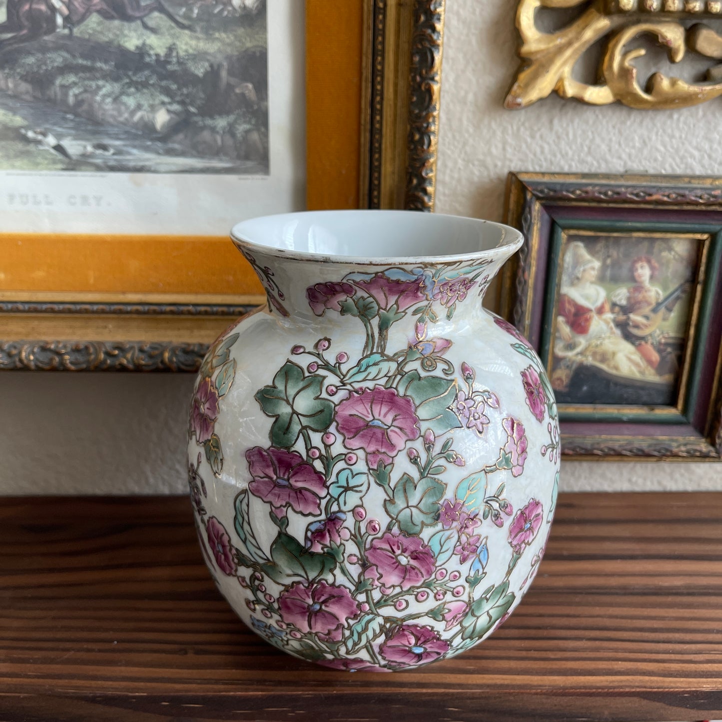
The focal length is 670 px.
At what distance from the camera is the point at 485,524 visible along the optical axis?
0.37 meters

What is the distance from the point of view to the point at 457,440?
356 millimetres

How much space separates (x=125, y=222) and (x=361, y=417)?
0.33 m

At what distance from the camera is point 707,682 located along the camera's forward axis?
436 millimetres

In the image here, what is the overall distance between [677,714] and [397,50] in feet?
1.67

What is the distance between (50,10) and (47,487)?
44 centimetres

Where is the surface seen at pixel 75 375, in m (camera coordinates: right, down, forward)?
(-0.27, 0.01, 0.64)

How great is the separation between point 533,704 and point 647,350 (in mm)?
335

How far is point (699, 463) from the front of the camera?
0.67 m

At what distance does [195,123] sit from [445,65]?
21 centimetres

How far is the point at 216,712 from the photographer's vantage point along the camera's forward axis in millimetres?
420

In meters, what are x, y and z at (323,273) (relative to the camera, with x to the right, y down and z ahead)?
(-0.02, -0.05, 0.36)

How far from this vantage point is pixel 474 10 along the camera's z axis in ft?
1.76

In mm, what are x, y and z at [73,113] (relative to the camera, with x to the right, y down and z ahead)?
(-231, -199, 537)

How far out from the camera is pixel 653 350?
62cm

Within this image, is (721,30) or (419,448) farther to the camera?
(721,30)

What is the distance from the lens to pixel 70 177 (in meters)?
0.55

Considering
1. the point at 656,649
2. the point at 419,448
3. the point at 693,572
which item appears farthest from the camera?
the point at 693,572

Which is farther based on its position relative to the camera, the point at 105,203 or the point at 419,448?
the point at 105,203

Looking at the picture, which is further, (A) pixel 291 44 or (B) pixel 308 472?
(A) pixel 291 44

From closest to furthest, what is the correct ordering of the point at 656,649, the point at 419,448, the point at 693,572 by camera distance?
1. the point at 419,448
2. the point at 656,649
3. the point at 693,572

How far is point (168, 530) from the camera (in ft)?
2.01

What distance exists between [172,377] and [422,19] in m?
0.38
